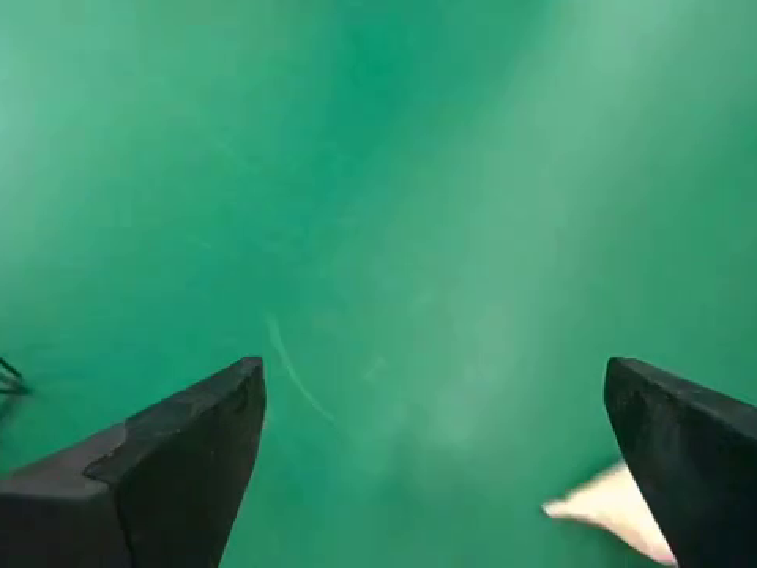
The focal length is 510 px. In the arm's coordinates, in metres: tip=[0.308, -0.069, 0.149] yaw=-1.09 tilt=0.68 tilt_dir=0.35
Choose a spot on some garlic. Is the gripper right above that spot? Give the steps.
Garlic: pixel (617, 513)
Spot straight below the gripper: (383, 426)
Error right in the picture ≈ 0.104 m
Error up in the picture ≈ -0.040 m
Picture right, in the arm's axes = (cos(yaw), sin(yaw)) = (cos(-1.09), sin(-1.09)) = (0.462, -0.887)
Picture up, in the arm's axes = (-sin(yaw), cos(yaw)) = (0.887, 0.462)
Move = error right × picture right + error up × picture up = 0.104 × (0.462, -0.887) + (-0.040) × (0.887, 0.462) = (0.013, -0.111) m
Goal = tip + move = (0.308, -0.069) + (0.013, -0.111) = (0.321, -0.180) m
Length of the move = √(0.013² + (-0.111)²) = 0.112 m
Lined up (within 0.02 m)? 0.112 ≥ 0.02, so no
